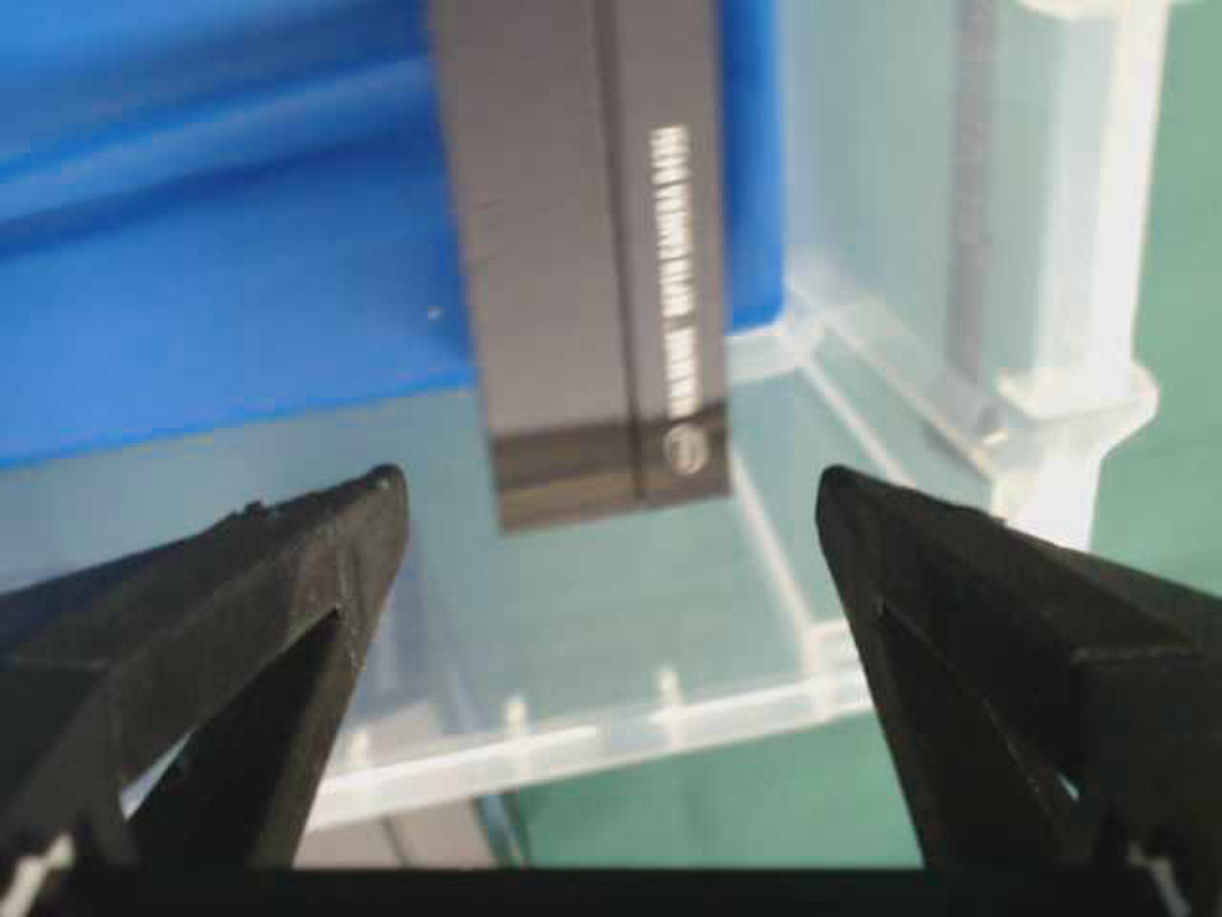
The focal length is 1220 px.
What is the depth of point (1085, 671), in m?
0.092
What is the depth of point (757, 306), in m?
0.343
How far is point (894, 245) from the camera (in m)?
0.290
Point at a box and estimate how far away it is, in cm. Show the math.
Position in the image: (594, 251)
Edge pixels: (460, 265), (721, 260)
Size in pixels = sqrt((721 - 460)^2 + (265 - 260)^2) = 261 px
Actual size ≈ 5.1 cm
Depth = focal length * actual size / size in pixels = 1220 * 5.1 / 261 = 23.8 cm
